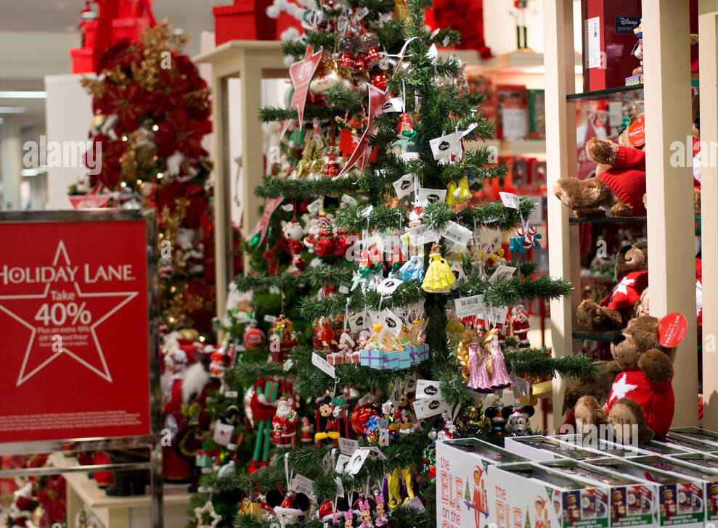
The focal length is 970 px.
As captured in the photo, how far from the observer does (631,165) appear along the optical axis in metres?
2.81

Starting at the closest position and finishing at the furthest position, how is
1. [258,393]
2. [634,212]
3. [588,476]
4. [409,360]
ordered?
[588,476], [409,360], [634,212], [258,393]

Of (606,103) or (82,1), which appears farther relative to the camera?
(82,1)

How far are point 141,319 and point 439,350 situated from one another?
1002 mm

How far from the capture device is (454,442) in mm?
2171

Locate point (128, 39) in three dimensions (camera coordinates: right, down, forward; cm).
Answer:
(-110, -108, 469)

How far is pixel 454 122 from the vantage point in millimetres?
2408

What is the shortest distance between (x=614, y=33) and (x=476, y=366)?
112cm

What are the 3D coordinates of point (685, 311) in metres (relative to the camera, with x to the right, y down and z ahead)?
(0.86, 0.12, 2.52)

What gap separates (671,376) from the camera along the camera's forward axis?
7.49ft

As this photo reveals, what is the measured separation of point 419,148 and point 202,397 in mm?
2004

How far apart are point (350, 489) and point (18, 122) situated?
56.2ft

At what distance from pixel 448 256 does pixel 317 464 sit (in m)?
0.68

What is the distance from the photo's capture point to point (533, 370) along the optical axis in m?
2.45

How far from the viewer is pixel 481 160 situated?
2.38 metres

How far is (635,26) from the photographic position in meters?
2.80

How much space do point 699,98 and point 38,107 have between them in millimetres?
15294

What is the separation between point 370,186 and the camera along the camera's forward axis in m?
2.58

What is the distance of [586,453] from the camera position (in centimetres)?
205

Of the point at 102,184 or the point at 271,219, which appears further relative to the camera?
the point at 102,184

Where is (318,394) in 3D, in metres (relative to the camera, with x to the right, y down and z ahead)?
(-0.11, 0.35, 2.57)

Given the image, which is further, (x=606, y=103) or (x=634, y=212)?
(x=606, y=103)

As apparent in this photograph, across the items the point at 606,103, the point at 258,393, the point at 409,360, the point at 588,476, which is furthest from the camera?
the point at 606,103
